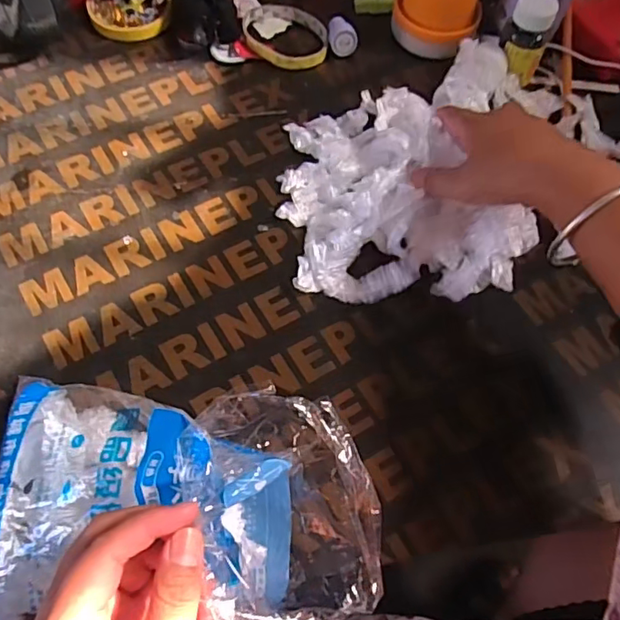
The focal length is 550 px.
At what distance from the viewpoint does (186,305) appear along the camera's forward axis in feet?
1.41

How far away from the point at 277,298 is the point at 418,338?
115 mm

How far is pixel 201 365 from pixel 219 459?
12.8 cm

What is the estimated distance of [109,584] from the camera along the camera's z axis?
0.23 m

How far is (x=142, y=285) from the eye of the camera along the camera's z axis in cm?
43.7

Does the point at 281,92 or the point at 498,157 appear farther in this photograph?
the point at 281,92

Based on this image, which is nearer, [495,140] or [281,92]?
[495,140]

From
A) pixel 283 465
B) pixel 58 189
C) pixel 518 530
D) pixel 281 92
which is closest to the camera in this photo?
pixel 283 465

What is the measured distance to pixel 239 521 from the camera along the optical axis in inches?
13.48

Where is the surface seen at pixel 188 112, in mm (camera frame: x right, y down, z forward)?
(-112, -180, 521)

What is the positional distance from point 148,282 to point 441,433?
25.2 centimetres

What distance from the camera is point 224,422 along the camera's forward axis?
0.30m

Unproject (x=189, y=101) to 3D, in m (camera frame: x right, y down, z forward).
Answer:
(-0.113, -0.193, 0.530)

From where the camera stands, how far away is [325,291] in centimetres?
43.2

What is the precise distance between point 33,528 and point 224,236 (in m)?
0.26

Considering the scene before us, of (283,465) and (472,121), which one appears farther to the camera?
(472,121)

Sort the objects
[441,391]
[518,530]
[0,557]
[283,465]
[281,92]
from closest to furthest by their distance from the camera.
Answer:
[283,465]
[0,557]
[518,530]
[441,391]
[281,92]

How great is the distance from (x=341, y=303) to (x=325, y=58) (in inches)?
10.64

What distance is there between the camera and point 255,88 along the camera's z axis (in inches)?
21.33

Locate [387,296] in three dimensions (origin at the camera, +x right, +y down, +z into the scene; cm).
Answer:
(6.1, -1.0, 43.5)

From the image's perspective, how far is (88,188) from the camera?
18.82 inches

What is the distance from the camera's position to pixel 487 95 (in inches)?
19.76

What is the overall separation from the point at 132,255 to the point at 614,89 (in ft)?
1.61
